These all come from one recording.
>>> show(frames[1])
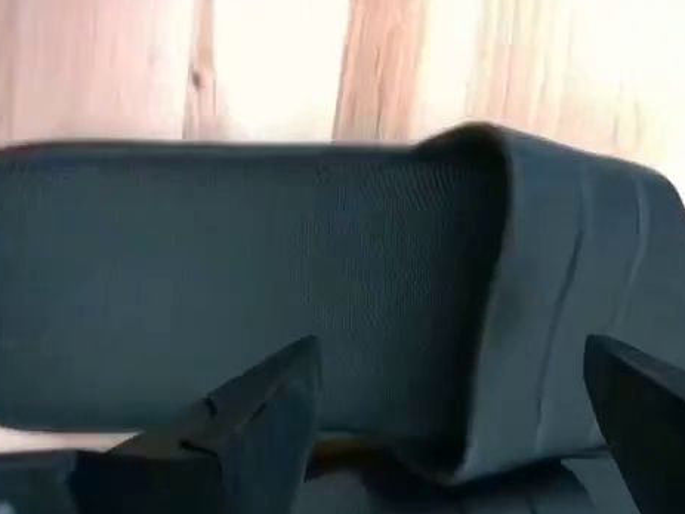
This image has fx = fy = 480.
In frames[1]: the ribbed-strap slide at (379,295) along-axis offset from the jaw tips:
54 millimeters.
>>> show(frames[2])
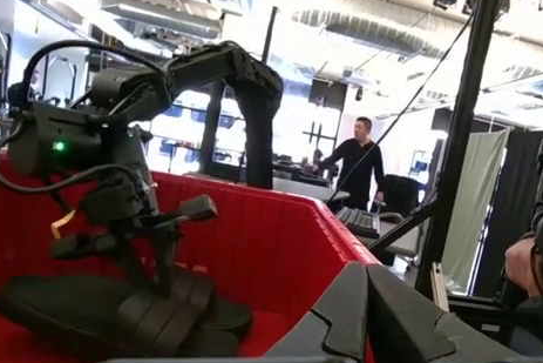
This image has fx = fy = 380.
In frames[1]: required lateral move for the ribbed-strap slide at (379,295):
Left.
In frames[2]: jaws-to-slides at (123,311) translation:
Left 223 millimeters, down 181 millimeters, forward 239 millimeters.
